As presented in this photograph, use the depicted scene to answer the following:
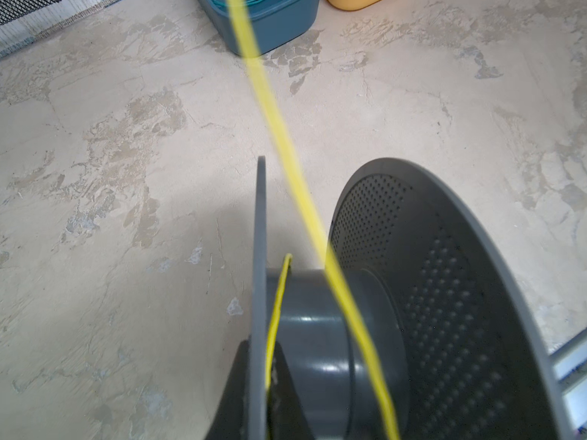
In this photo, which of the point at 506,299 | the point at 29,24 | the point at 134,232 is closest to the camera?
the point at 506,299

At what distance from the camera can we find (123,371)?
24.1 cm

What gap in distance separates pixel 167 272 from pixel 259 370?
9.57 inches

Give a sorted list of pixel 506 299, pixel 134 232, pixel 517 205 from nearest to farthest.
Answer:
pixel 506 299, pixel 134 232, pixel 517 205

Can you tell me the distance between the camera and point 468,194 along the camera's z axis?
0.306 metres

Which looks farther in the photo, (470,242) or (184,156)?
(184,156)

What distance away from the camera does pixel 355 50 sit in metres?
0.369

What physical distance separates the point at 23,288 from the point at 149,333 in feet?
0.542

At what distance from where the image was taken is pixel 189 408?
235 millimetres

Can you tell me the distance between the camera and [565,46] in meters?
0.372

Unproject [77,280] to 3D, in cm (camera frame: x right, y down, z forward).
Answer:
(-24.7, 6.5, 26.4)

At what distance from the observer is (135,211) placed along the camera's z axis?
290 mm

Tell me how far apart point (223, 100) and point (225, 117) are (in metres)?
0.029

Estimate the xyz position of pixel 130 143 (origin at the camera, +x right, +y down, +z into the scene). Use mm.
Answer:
(-222, -97, 318)

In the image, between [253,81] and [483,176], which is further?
[253,81]

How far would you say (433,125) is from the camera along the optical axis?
13.09 inches

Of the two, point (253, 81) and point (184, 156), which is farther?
point (253, 81)

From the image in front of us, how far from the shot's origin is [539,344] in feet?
0.223

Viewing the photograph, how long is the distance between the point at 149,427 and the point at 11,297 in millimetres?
213

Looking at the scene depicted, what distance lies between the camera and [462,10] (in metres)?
0.394

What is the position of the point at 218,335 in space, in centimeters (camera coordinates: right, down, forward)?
(-7.8, 10.9, 25.4)

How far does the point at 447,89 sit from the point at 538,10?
0.188 meters

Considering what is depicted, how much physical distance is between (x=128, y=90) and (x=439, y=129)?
0.426 meters
